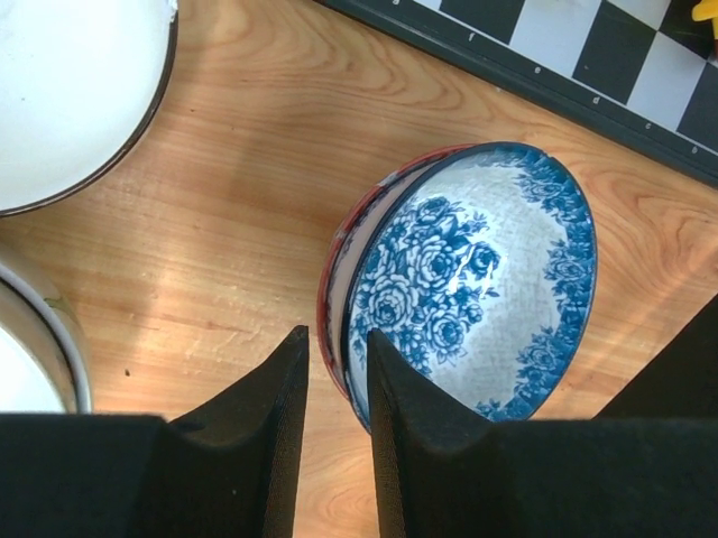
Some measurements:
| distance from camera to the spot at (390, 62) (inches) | 8.4 |
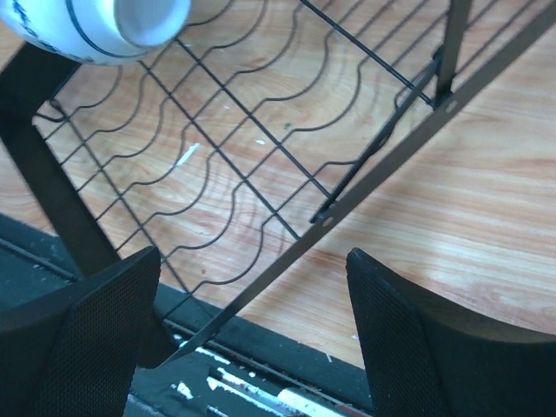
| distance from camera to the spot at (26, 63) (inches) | 12.6 |
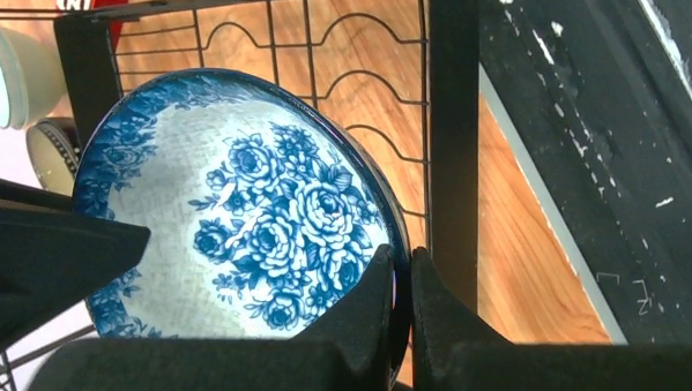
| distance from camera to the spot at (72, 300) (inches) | 6.2 |
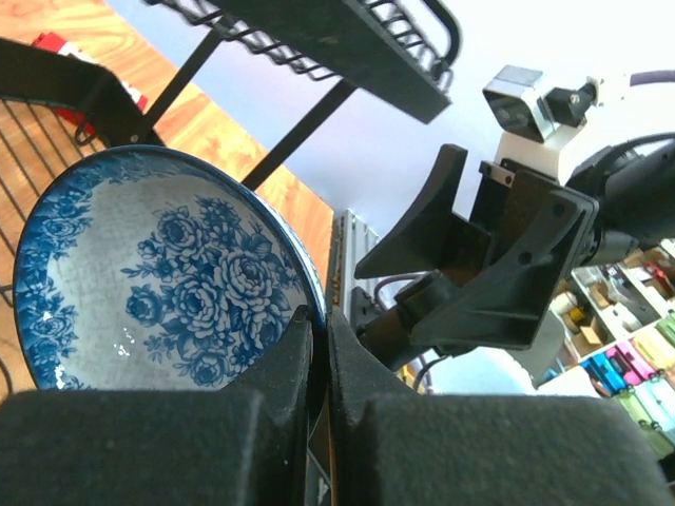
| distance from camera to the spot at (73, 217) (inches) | 6.2 |
